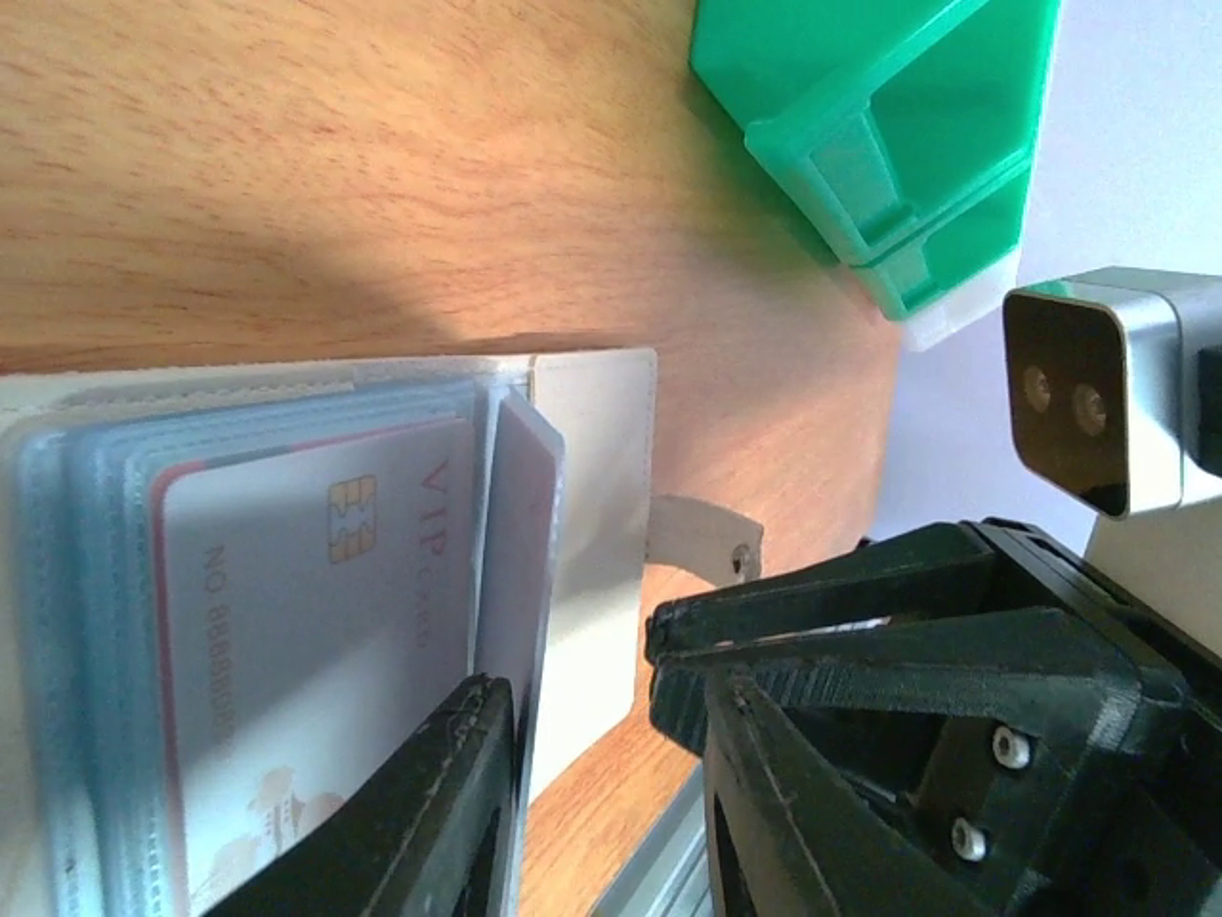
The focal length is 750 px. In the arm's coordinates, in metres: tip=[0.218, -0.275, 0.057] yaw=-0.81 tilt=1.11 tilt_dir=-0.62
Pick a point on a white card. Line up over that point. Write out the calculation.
White card: pixel (316, 631)
Where the gripper would land: (394, 647)
Error right in the picture ~ -0.014 m
Error up in the picture ~ 0.009 m
Picture right, in the arm's axes = (cos(yaw), sin(yaw)) = (cos(-0.81), sin(-0.81)) = (0.689, -0.724)
Picture up, in the arm's axes = (-sin(yaw), cos(yaw)) = (0.724, 0.689)
Move = error right * picture right + error up * picture up = -0.014 * (0.689, -0.724) + 0.009 * (0.724, 0.689) = (-0.003, 0.016) m
Goal = tip + move = (0.218, -0.275) + (-0.003, 0.016) = (0.215, -0.259) m
Length of the move = sqrt((-0.003)**2 + 0.016**2) = 0.016 m
Already lined up (within 0.02 m)? 0.016 < 0.02, so yes
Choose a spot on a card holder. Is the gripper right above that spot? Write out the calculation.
Card holder: pixel (596, 449)
Where the gripper would land: (394, 647)
Error right in the picture ~ 0.073 m
Error up in the picture ~ 0.012 m
Picture right, in the arm's axes = (cos(yaw), sin(yaw)) = (cos(-0.81), sin(-0.81)) = (0.689, -0.724)
Picture up, in the arm's axes = (-sin(yaw), cos(yaw)) = (0.724, 0.689)
Move = error right * picture right + error up * picture up = 0.073 * (0.689, -0.724) + 0.012 * (0.724, 0.689) = (0.059, -0.045) m
Goal = tip + move = (0.218, -0.275) + (0.059, -0.045) = (0.277, -0.320) m
Length of the move = sqrt(0.059**2 + (-0.045)**2) = 0.074 m
Lined up (within 0.02 m)? 0.074 >= 0.02, so no
